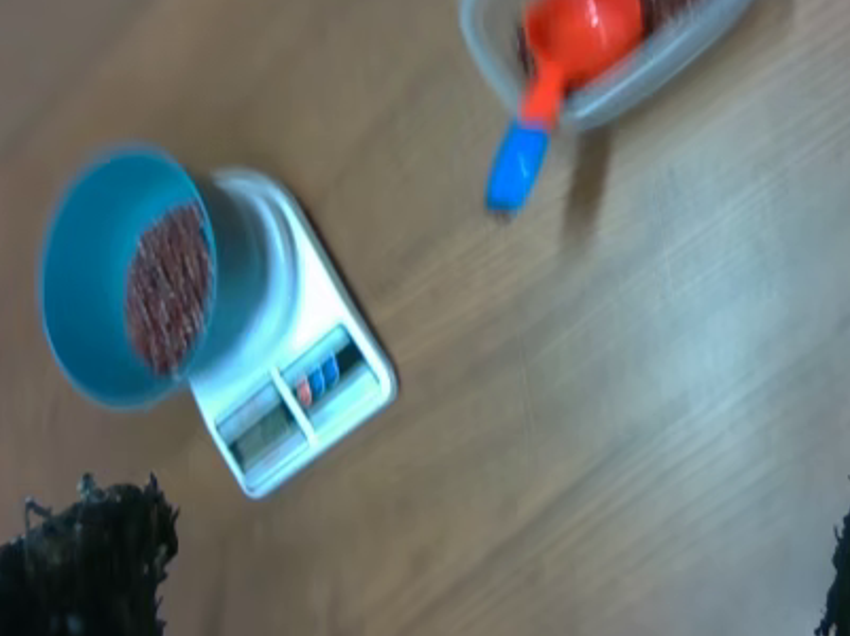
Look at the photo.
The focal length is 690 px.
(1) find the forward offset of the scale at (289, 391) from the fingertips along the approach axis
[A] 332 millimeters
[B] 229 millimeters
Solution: A
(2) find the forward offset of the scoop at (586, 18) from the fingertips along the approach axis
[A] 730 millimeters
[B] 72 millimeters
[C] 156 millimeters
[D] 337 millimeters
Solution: D
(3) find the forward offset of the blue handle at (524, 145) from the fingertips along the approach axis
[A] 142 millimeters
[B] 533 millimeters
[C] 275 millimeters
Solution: C
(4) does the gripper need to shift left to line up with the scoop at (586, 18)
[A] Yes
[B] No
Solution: B
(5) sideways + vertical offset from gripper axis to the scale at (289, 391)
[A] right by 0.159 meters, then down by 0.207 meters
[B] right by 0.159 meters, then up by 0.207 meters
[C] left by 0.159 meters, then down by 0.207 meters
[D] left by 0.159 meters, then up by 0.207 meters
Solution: C
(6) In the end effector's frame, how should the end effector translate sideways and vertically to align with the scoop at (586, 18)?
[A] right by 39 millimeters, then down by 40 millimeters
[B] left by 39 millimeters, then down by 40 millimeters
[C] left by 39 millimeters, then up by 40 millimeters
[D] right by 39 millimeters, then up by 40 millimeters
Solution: D
